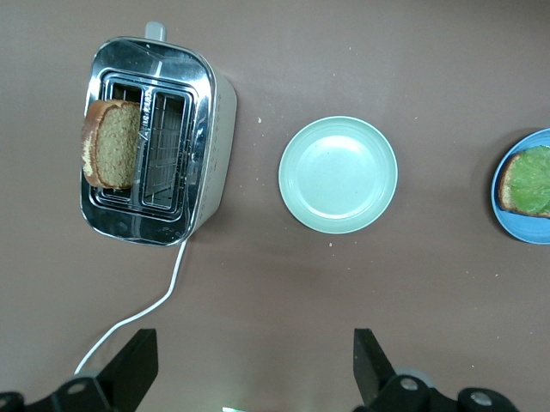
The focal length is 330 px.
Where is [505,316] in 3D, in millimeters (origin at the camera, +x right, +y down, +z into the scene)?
(433, 203, 626)

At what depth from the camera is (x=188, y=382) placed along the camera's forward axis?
67.8 centimetres

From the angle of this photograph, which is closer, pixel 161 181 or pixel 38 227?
pixel 161 181

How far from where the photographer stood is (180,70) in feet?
1.245

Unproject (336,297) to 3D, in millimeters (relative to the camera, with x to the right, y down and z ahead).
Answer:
(110, 166, 628)

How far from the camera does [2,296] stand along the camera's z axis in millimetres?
650

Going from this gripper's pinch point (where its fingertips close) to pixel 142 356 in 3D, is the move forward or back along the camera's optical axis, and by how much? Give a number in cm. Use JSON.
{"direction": "back", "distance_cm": 3.0}

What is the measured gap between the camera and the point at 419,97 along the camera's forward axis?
1.808ft

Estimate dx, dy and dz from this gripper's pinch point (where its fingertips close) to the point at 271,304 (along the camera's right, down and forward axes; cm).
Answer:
(-0.3, 11.9, 47.1)

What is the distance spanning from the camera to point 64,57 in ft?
1.818

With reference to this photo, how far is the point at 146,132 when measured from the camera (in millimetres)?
396

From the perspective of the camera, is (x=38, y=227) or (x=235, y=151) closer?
(x=235, y=151)

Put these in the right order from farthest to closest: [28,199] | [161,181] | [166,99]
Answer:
[28,199] → [161,181] → [166,99]

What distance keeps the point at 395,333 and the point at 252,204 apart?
37.2 cm

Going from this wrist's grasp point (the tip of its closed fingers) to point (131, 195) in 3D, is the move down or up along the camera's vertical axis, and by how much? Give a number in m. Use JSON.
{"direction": "up", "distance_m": 0.080}

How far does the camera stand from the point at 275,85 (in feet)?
1.818

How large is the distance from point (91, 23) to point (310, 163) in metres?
0.429

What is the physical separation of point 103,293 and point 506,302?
0.769 metres

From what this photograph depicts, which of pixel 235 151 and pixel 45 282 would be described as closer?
pixel 235 151

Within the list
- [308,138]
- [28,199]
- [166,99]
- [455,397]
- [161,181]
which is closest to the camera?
[166,99]

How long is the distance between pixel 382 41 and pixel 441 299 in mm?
472

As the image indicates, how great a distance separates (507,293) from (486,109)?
340mm

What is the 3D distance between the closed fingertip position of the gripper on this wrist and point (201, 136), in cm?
28.8

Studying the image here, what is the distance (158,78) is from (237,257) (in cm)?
34.3

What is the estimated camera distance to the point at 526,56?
53.4 centimetres

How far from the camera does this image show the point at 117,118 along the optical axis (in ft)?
1.245

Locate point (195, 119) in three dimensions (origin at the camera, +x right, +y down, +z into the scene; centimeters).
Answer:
(-9.7, -10.6, 39.1)
